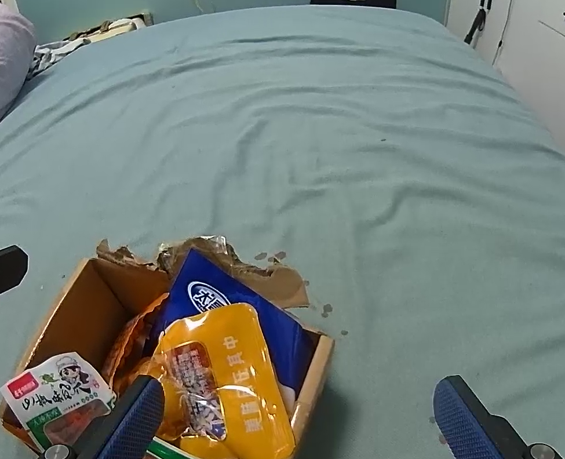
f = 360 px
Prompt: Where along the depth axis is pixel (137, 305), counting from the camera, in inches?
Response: 9.3 inches

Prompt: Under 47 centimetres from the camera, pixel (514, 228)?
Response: yes

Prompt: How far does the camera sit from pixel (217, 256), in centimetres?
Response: 19.1 centimetres

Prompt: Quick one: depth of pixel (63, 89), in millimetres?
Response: 627 millimetres

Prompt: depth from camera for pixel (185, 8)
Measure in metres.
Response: 1.533 metres

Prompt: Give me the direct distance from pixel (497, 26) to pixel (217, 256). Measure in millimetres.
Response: 1572 millimetres

